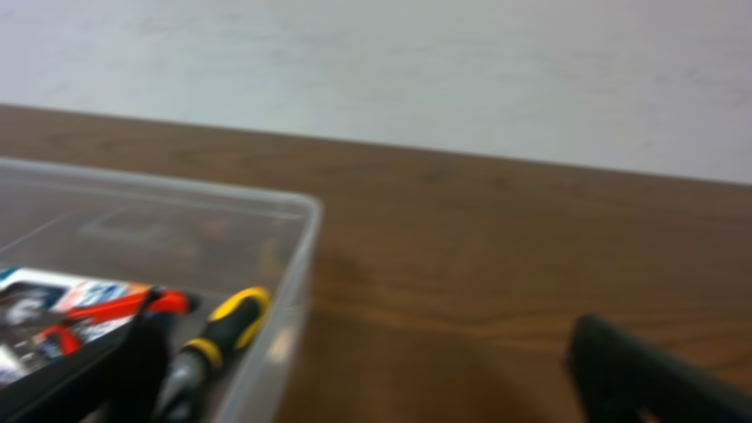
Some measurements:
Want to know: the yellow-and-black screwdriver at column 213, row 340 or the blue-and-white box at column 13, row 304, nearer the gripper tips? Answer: The yellow-and-black screwdriver is the nearer one.
